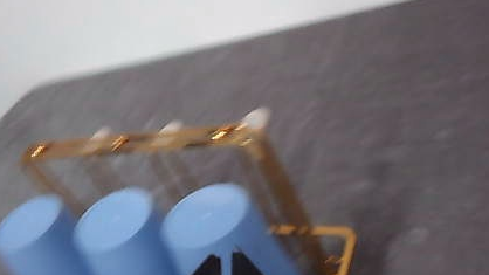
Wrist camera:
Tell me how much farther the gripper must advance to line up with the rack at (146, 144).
About 235 mm.
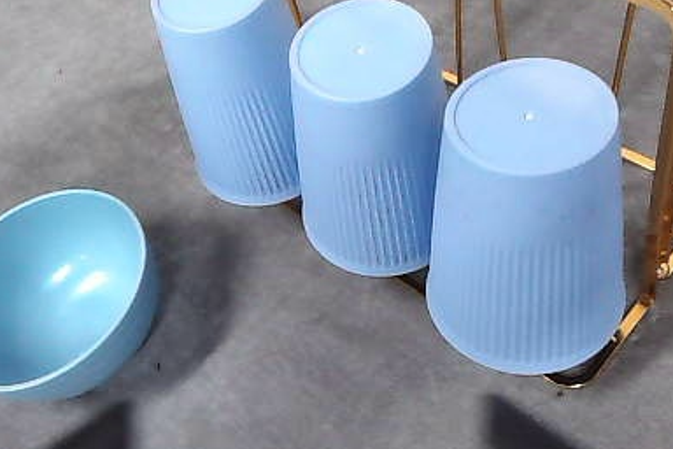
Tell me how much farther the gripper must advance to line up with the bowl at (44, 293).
About 306 mm.
